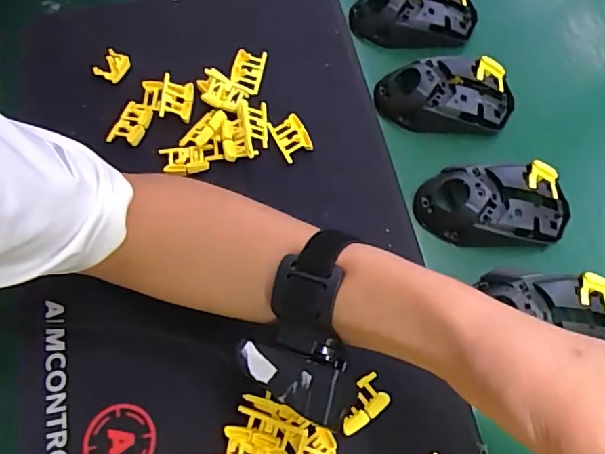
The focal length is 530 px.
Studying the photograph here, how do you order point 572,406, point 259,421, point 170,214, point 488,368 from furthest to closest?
point 259,421 > point 170,214 > point 488,368 > point 572,406

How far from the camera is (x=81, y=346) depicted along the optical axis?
14.97 inches

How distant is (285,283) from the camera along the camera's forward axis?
0.282 metres

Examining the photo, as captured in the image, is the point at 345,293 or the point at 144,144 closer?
the point at 345,293

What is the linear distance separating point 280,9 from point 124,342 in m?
0.328

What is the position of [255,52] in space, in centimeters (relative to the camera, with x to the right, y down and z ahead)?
(-4.3, -15.7, 47.5)

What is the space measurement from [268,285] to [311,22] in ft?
0.951

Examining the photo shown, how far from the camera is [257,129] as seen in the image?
44.4 centimetres

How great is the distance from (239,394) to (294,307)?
105 mm

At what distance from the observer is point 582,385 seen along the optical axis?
19.7 centimetres

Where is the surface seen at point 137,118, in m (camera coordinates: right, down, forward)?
(-0.140, -0.092, 0.447)

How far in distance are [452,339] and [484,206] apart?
0.192m

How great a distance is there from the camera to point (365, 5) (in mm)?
505

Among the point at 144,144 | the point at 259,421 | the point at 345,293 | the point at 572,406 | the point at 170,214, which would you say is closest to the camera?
the point at 572,406

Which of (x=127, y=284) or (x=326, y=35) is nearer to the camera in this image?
(x=127, y=284)

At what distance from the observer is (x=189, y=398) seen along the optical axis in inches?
14.18

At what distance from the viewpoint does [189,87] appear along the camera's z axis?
17.94 inches

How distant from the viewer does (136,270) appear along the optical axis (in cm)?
33.3

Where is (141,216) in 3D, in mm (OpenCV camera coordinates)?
(-97, -6, 316)

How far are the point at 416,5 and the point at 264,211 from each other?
0.947ft

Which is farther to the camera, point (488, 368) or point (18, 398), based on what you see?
point (18, 398)

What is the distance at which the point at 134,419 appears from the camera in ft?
1.171

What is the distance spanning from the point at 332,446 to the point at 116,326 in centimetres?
16.4
